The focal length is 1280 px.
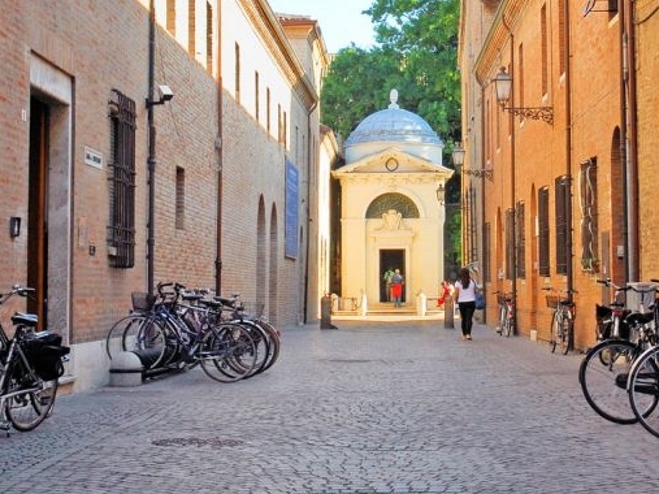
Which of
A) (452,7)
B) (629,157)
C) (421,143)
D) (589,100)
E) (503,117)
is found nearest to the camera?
(629,157)

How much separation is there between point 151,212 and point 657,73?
6.85 meters

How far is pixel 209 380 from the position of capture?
15.6m

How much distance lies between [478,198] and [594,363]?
29545mm

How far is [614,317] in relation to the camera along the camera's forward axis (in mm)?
11751

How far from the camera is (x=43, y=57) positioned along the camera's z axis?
12680 mm

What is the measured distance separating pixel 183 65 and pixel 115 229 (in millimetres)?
5230

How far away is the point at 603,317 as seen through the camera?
38.5 ft

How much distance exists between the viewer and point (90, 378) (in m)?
14.2

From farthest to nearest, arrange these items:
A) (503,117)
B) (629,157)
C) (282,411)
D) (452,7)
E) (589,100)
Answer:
(452,7)
(503,117)
(589,100)
(629,157)
(282,411)

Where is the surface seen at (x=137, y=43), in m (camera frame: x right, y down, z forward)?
(-2.51, -2.65, 16.75)

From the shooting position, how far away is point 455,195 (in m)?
64.8

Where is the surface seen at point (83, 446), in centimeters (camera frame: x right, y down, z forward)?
(-174, 141, 915)

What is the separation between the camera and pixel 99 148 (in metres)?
14.9

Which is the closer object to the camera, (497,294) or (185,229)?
(185,229)

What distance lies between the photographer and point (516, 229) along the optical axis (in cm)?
2915

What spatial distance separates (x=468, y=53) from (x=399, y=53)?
13.2 m

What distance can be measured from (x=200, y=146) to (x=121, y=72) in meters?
5.61

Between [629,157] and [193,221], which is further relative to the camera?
[193,221]

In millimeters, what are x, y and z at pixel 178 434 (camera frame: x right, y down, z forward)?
(-1153, 1437, 9857)

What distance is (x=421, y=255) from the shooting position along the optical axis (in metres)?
62.0

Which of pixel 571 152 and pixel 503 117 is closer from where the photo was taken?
pixel 571 152

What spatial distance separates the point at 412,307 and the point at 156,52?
1680 inches
